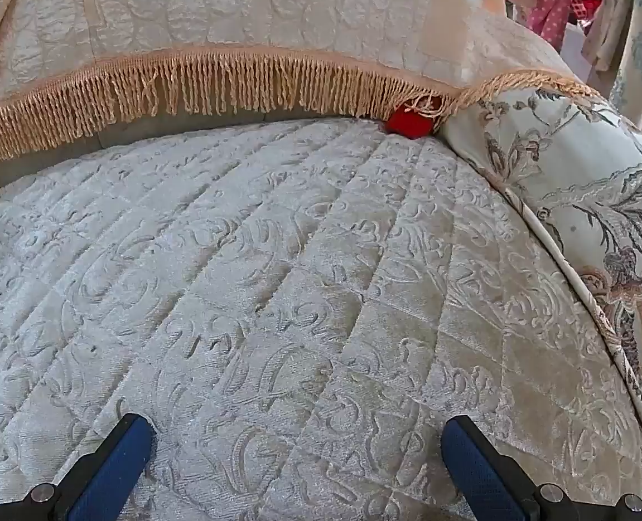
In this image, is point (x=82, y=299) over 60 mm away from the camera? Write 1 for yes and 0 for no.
1
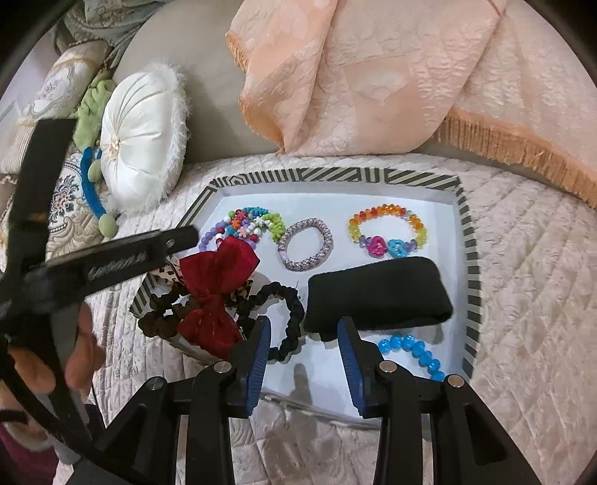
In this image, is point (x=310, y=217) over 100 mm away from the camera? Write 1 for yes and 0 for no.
1
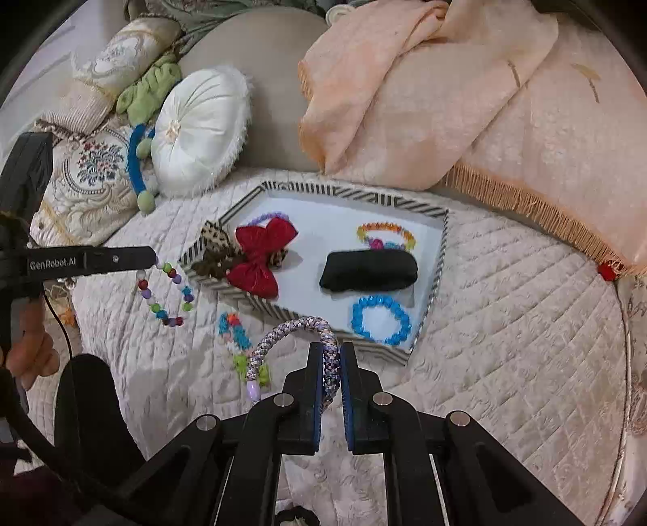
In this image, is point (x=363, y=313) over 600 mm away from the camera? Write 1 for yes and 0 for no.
0
